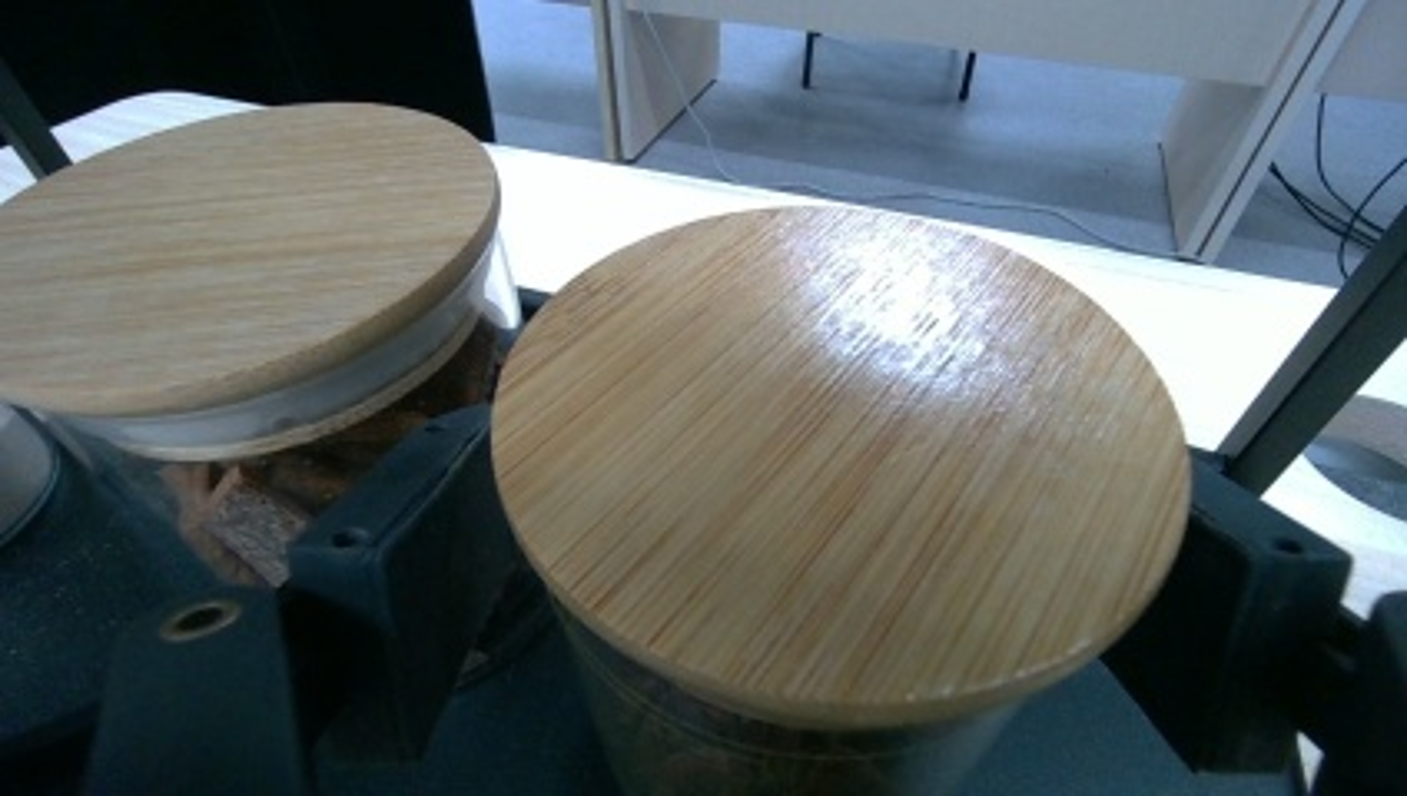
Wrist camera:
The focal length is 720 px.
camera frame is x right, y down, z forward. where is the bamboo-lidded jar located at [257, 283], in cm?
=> (-5.2, -1.3, 8.3)
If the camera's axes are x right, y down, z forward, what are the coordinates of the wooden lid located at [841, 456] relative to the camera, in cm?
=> (1.1, 0.5, 5.8)
